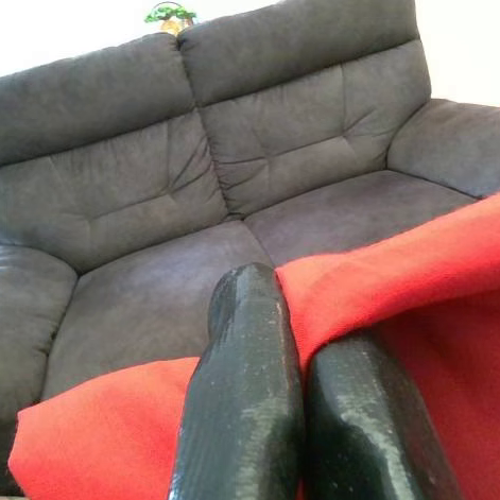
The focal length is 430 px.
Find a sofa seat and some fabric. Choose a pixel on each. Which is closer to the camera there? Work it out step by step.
Sofa seat: at (360, 211), depth: about 92.4 cm
Fabric: at (472, 270), depth: about 6.6 cm
Compare the depths: 6.6 < 92.4
Answer: fabric
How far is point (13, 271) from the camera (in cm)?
93.1
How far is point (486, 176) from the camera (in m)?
0.88
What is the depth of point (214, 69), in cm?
106.5
